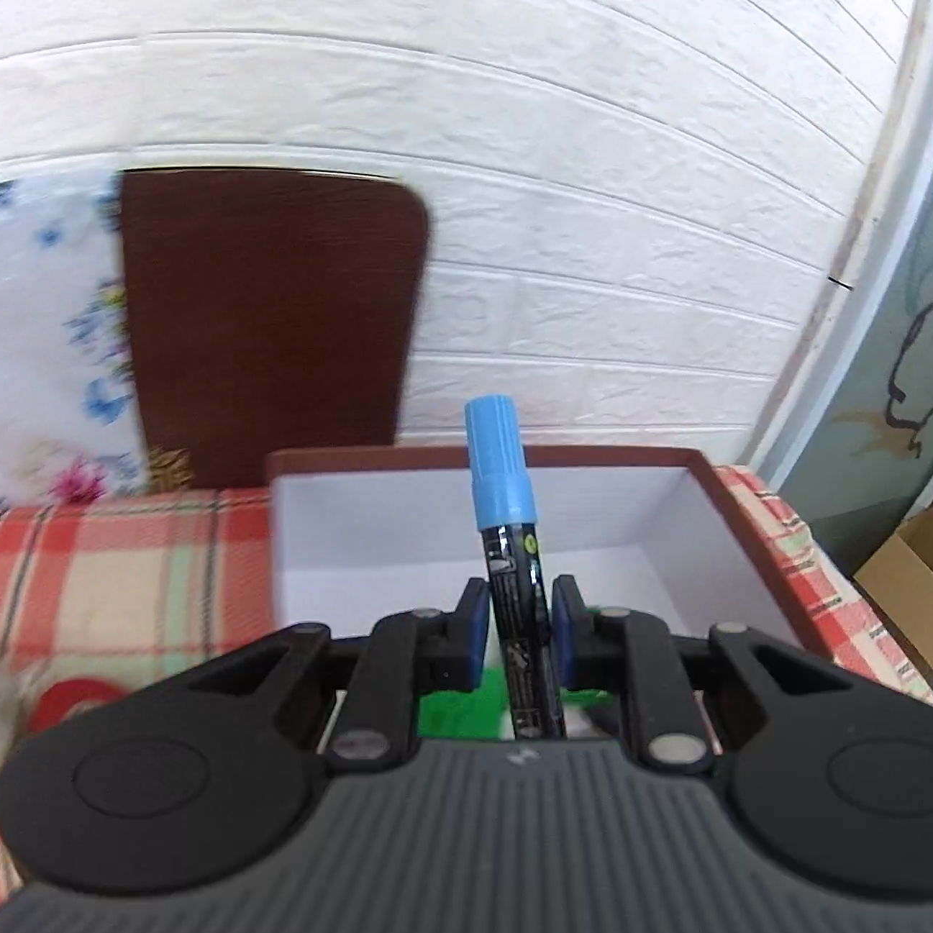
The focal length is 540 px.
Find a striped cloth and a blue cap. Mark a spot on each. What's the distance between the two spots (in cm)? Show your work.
Striped cloth: at (130, 592), depth ≈ 27.4 cm
Blue cap: at (502, 485), depth ≈ 13.5 cm
Offset across the image ≈ 25.9 cm
Depth offset = 27.4 - 13.5 = 13.9 cm
Distance = sqrt(offset across the image^2 + depth offset^2) = sqrt(25.9^2 + 13.9^2) = 29.4 cm
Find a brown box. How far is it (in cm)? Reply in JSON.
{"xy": [926, 583], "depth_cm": 88.2}
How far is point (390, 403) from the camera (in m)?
0.40
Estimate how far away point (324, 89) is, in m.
0.26
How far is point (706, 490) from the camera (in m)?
0.36
